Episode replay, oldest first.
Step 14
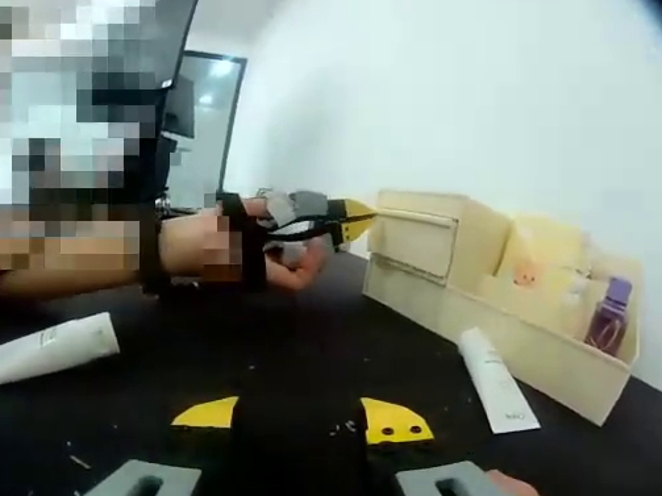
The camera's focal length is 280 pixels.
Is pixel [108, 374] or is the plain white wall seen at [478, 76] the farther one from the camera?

the plain white wall seen at [478, 76]

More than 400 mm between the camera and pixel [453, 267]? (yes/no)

no

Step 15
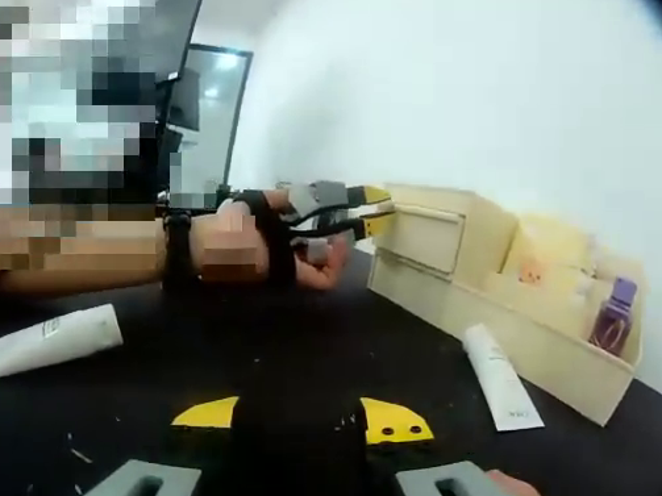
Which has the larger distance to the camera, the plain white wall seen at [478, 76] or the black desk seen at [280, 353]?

the plain white wall

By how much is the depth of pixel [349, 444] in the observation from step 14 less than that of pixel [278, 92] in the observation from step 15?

1308 mm

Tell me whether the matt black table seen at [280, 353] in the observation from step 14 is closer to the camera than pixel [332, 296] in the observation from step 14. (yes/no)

yes

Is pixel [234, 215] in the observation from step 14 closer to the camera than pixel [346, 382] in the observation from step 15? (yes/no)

no

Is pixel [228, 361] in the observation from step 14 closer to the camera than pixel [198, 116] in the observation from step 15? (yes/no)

yes

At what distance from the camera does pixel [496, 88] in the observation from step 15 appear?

about 397 mm

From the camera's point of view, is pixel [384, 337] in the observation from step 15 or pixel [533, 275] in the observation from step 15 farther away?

pixel [533, 275] in the observation from step 15

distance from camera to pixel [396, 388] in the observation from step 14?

about 165 mm

